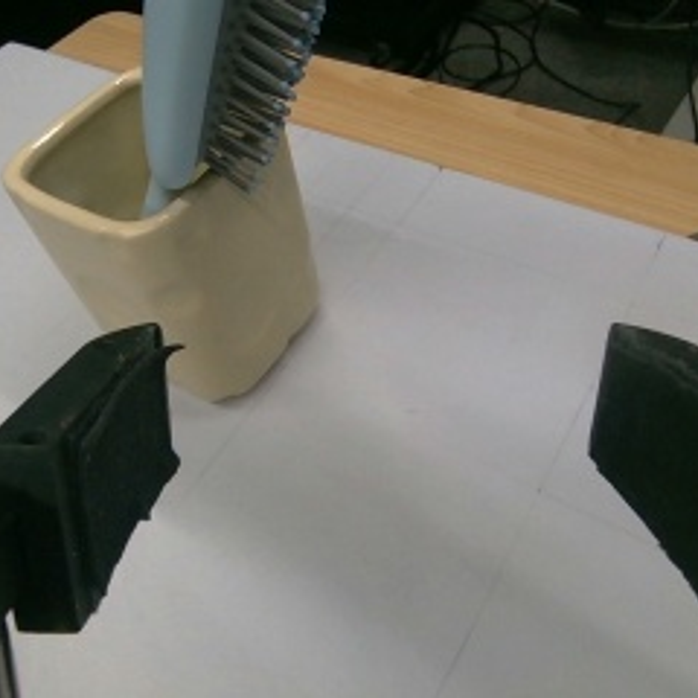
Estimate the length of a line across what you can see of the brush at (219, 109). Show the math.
Physical size ≈ 3.8 cm
Opposite edges: (143, 109), (286, 109)
Apparent size = 286 − 143 = 143 px
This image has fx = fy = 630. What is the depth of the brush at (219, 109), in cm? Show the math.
Distance from the camera = focal length × physical size ÷ apparent size = 630 × 3.8 ÷ 143 = 16.7 cm
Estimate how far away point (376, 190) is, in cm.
35.0
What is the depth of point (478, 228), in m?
0.32
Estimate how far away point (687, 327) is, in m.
0.27
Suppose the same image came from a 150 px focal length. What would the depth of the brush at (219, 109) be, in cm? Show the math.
Distance from the camera = focal length × physical size ÷ apparent size = 150 × 3.8 ÷ 143 = 4.0 cm
